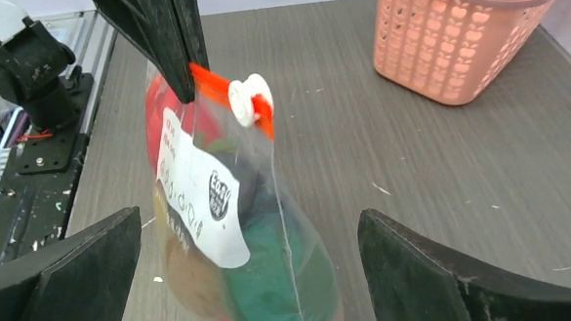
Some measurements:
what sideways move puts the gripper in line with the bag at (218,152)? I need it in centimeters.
Left 1.3 cm
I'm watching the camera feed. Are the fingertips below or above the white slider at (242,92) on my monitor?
Below
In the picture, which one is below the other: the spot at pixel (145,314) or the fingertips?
The spot at pixel (145,314)
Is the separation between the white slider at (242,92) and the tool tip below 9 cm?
Yes
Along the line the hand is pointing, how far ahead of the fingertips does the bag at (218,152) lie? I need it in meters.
0.028 m
